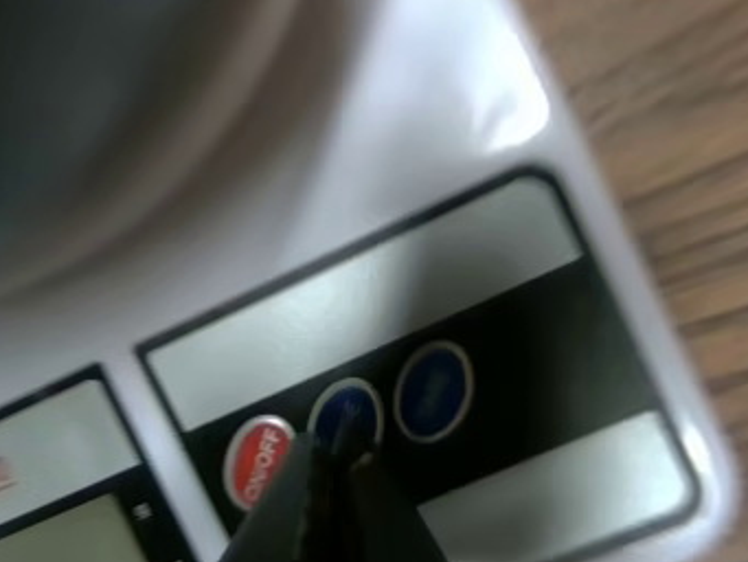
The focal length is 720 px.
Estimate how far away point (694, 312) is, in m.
0.12
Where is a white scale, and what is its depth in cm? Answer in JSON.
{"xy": [7, 457], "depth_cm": 11.4}
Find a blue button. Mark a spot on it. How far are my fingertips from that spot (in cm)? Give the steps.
Where the fingertips would meet: at (337, 471), depth ≈ 9.5 cm
Blue button: at (437, 374), depth ≈ 10.4 cm
Ahead = object depth - fingertip depth = 10.4 - 9.5 = 0.9 cm
Right of the fingertips ≈ 1.5 cm
Down from the fingertips ≈ -1.1 cm
Total distance = √(ahead² + right² + down²) = √(0.9² + 1.5² + (-1.1)²) = 2.1 cm
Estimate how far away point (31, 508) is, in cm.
11.4
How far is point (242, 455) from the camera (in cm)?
10.9
